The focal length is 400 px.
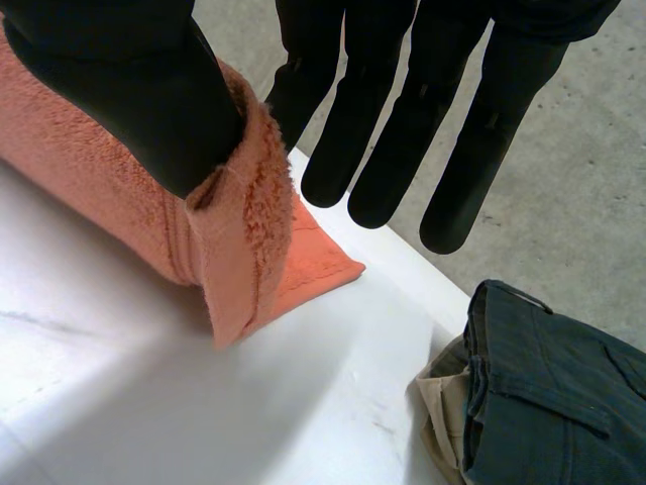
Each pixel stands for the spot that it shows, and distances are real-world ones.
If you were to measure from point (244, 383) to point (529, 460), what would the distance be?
14.8 centimetres

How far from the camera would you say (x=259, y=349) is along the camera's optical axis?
257 millimetres

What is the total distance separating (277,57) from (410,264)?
15.42 inches

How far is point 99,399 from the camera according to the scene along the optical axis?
17.6 cm

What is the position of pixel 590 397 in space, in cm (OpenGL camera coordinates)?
(14.2, -8.3, -20.7)

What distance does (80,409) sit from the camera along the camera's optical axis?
0.550 feet

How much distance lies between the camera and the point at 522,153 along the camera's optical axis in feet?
1.78

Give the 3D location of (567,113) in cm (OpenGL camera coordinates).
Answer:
(32.3, 16.3, -51.2)

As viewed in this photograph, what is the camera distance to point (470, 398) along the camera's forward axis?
0.23 m

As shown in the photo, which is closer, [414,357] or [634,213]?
[414,357]

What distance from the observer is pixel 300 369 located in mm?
265

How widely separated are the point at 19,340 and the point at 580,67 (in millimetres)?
620

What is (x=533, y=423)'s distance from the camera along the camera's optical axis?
188mm

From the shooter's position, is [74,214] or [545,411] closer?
[545,411]

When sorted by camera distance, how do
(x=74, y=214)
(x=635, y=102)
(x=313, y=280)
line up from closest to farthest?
(x=74, y=214)
(x=313, y=280)
(x=635, y=102)

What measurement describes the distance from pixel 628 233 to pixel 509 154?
184 mm

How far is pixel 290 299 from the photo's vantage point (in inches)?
12.37
